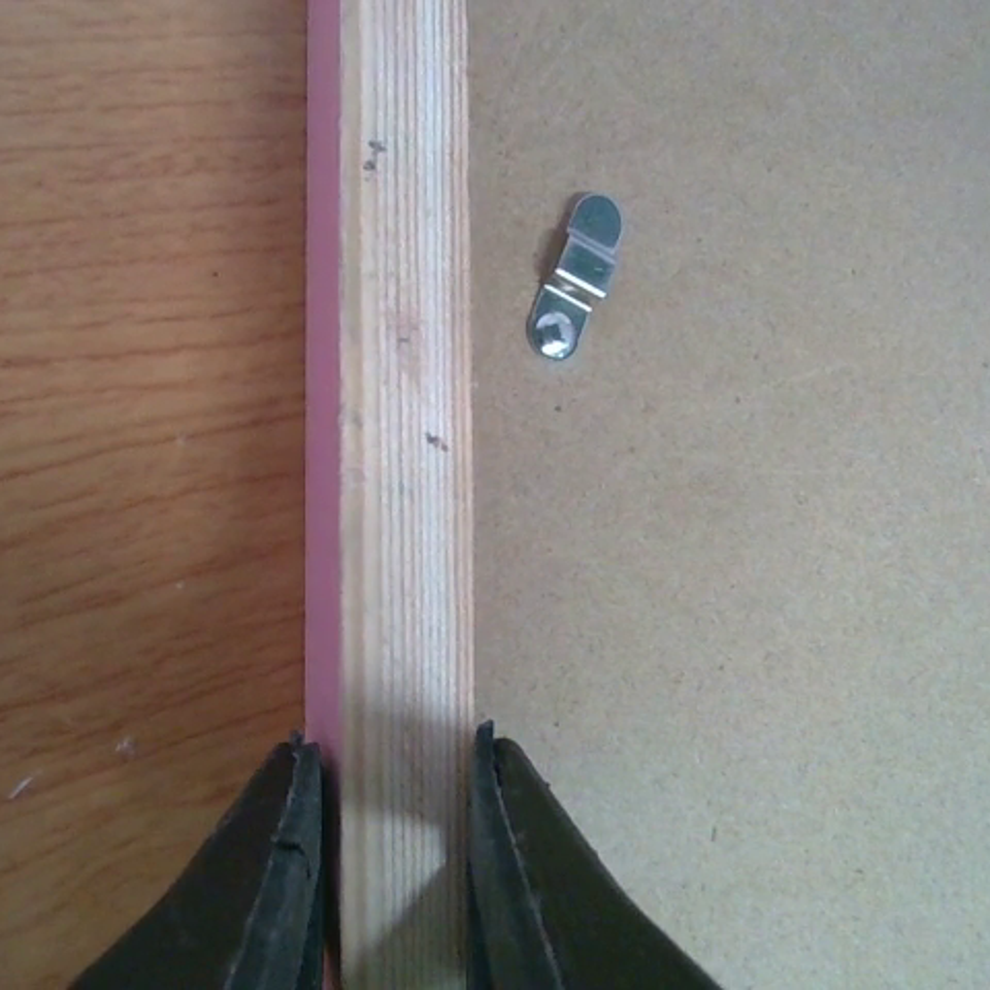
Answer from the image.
Operator: to reach the small metal clips at pixel x=574, y=273 the gripper should move how much each direction in its frame
a. 2 centimetres to the right; 5 centimetres up; 4 centimetres forward
b. 2 centimetres to the left; 5 centimetres down; 4 centimetres forward
c. 2 centimetres to the left; 5 centimetres up; 4 centimetres forward
d. 2 centimetres to the right; 5 centimetres down; 4 centimetres forward
Robot: a
